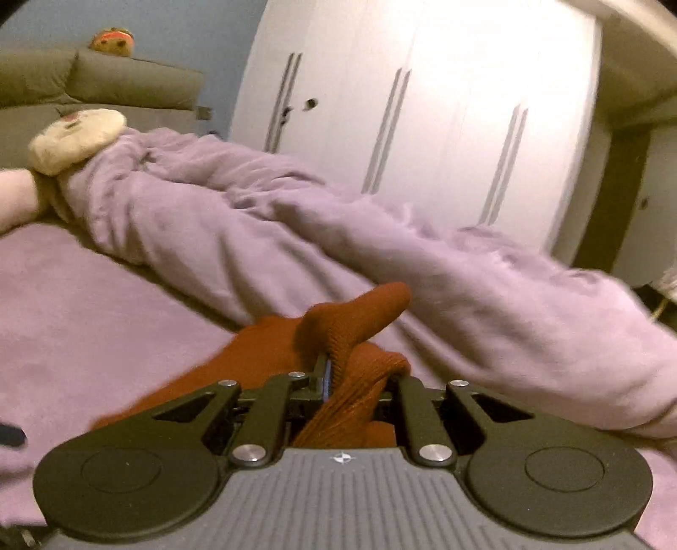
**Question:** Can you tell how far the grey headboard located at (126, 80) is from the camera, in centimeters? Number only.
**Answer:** 95.1

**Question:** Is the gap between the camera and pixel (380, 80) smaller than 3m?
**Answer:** yes

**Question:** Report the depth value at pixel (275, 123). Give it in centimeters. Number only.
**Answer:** 208.7

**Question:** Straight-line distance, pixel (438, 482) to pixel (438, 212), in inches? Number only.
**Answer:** 82.6

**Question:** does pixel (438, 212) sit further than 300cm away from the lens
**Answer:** no

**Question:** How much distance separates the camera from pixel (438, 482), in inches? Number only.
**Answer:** 1.9

